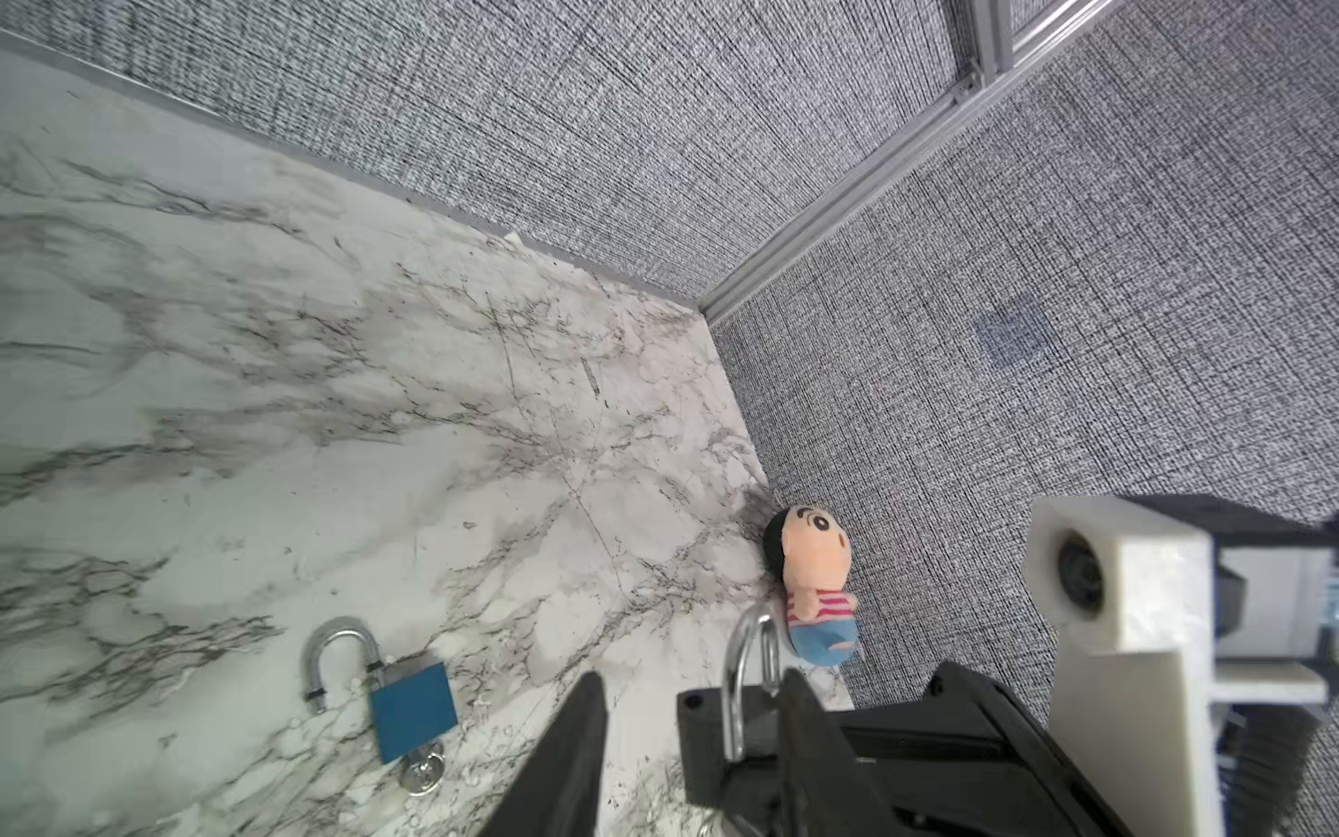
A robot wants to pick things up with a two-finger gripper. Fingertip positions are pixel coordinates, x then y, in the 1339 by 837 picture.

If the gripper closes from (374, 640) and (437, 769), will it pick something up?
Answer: Yes

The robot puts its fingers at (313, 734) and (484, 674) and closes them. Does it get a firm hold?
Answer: Yes

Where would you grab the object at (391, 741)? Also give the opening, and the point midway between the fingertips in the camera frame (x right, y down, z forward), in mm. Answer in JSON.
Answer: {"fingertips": [[347, 734], [463, 681]], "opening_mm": 60, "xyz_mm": [-156, 144, 261]}

